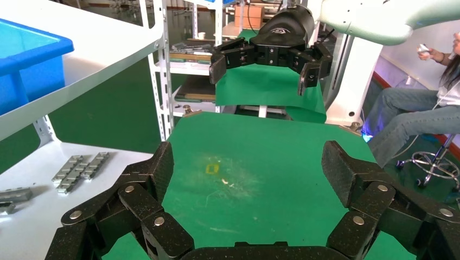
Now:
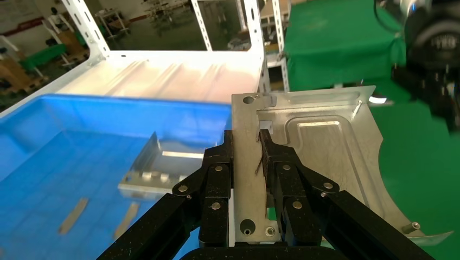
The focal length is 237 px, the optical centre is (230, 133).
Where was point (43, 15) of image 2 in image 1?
out of view
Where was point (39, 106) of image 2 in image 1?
out of view
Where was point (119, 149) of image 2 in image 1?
out of view
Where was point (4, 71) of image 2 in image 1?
out of view
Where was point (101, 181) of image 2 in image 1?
out of view
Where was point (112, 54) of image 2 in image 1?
out of view
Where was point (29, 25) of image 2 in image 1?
out of view
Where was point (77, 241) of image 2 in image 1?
out of view
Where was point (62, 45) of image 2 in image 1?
out of view
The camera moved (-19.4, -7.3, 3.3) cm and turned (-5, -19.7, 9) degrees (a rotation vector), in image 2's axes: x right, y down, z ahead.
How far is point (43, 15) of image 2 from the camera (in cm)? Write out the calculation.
Same point in image 1: out of view, so can't triangulate
Estimated depth ≈ 419.8 cm
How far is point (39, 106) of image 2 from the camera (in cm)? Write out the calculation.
Same point in image 1: out of view, so can't triangulate
Estimated depth ≈ 45.5 cm
